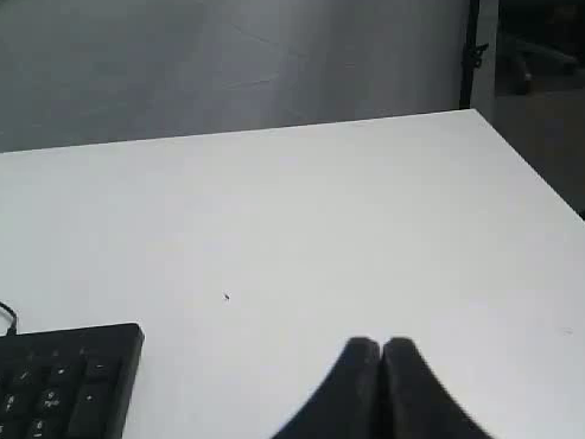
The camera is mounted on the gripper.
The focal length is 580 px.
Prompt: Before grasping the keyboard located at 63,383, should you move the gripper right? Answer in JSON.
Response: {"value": false}

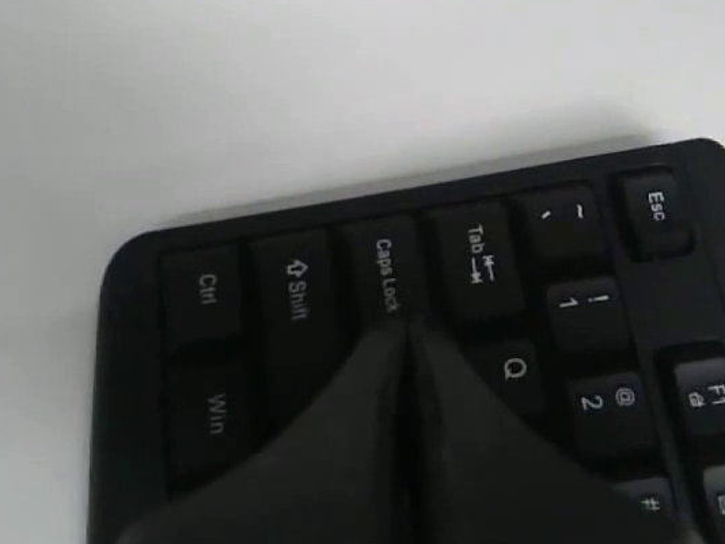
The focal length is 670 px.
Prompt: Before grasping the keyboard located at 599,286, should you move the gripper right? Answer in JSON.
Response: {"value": true}

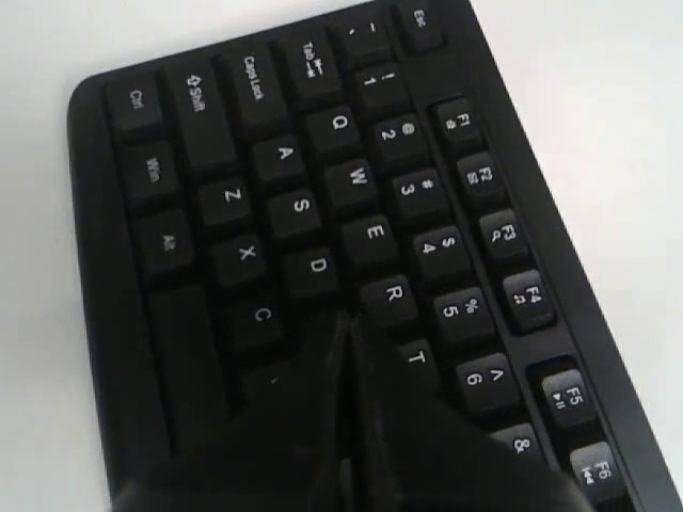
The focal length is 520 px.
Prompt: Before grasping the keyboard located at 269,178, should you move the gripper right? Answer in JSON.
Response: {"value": false}

